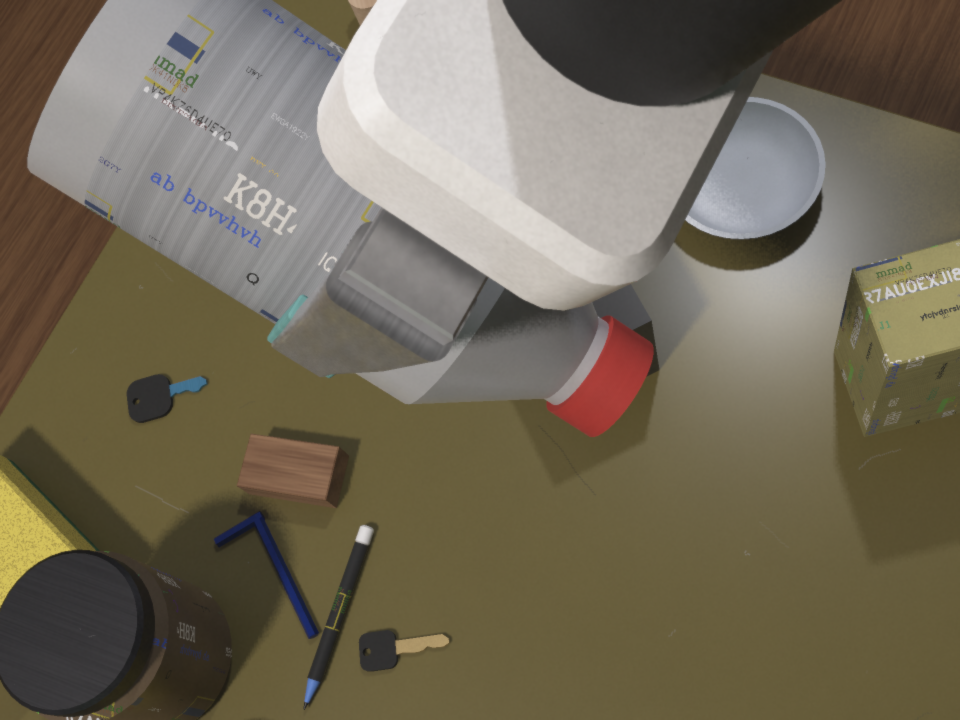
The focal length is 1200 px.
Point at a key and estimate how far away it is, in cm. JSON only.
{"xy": [157, 396], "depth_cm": 65.3}
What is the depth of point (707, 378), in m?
0.599
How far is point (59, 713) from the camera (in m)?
0.501
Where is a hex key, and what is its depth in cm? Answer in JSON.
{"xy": [277, 564], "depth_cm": 60.3}
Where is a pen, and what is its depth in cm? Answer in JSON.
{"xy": [338, 611], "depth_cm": 58.7}
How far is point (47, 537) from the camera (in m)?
0.594
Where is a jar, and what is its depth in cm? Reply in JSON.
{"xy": [111, 641], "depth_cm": 50.7}
